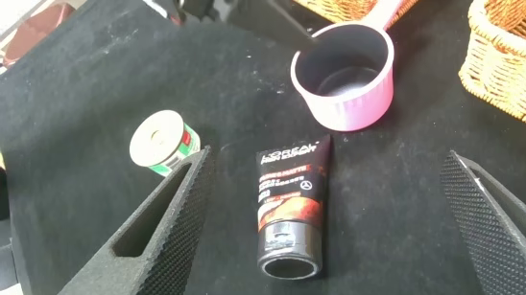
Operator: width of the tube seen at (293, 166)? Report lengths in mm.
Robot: Roughly 51 millimetres.
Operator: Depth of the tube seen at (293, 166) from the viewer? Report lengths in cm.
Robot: Roughly 27.5 centimetres.
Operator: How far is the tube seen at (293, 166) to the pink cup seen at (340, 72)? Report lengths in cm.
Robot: Roughly 12.2 centimetres.
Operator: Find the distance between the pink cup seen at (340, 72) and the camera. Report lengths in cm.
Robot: Roughly 32.6 centimetres.
